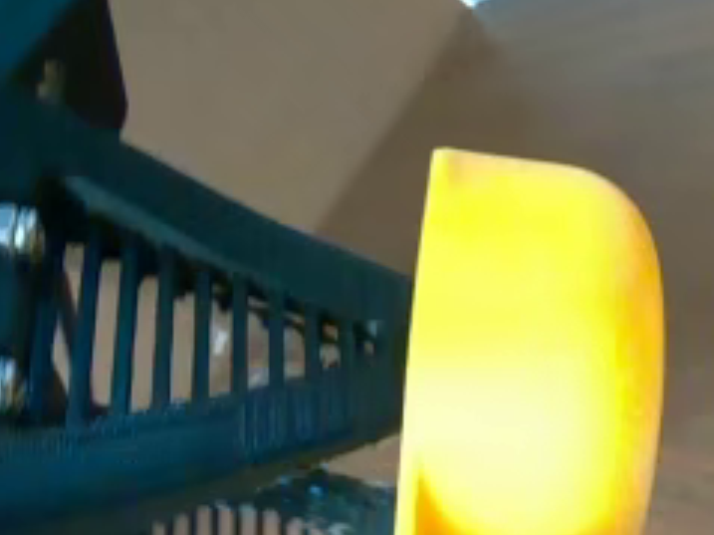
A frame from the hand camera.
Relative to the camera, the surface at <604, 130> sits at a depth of 59.0cm.
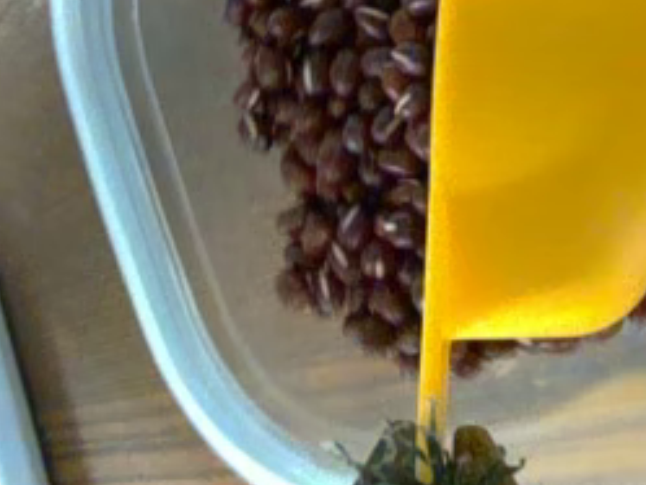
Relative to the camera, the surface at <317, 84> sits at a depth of 14.0cm.
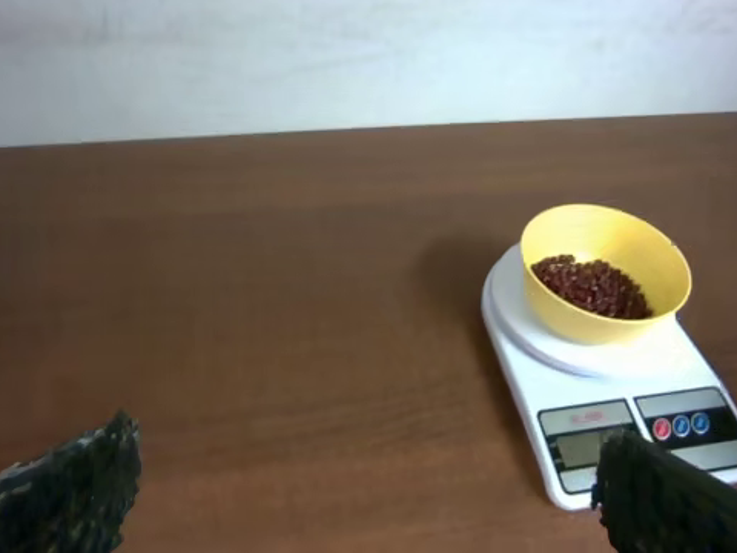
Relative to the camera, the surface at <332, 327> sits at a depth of 41.4cm.
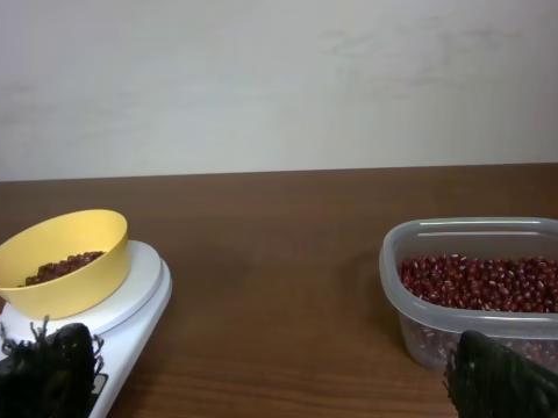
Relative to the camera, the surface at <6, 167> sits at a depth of 71.9cm.
